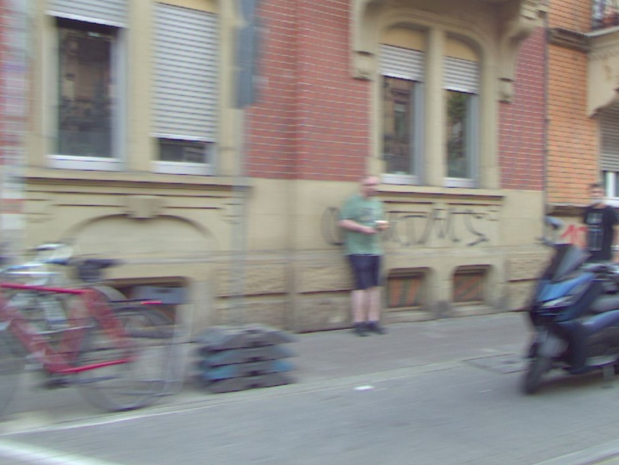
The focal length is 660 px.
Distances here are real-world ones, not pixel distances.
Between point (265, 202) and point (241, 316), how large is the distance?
4.20 feet

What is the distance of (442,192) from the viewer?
8.96m

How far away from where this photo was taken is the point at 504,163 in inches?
383

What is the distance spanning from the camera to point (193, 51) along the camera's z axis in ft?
23.8

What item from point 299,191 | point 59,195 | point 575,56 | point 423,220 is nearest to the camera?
point 59,195

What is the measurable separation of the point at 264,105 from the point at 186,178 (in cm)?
131

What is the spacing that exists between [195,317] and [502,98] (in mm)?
5566

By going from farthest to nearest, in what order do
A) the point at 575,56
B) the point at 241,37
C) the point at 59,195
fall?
the point at 575,56, the point at 59,195, the point at 241,37

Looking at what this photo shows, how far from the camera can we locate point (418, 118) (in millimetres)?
9024

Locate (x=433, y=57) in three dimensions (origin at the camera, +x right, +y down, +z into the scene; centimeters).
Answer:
(168, -227, 893)

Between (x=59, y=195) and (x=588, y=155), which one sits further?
(x=588, y=155)

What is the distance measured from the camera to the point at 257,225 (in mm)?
7550

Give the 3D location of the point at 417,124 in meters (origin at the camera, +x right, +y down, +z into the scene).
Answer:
(1.48, -1.41, 9.01)

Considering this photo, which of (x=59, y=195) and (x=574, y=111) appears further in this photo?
(x=574, y=111)

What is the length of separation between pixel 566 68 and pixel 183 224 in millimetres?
6982

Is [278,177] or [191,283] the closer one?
[191,283]

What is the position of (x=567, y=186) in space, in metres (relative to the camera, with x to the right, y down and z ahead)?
(4.14, -0.71, 10.66)

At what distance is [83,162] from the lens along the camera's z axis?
6629 millimetres

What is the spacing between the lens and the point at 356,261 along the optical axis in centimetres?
777

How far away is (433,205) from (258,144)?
266 cm

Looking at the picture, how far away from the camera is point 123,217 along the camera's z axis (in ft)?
22.0

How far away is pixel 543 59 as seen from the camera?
33.8 ft

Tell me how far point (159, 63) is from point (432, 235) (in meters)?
4.20
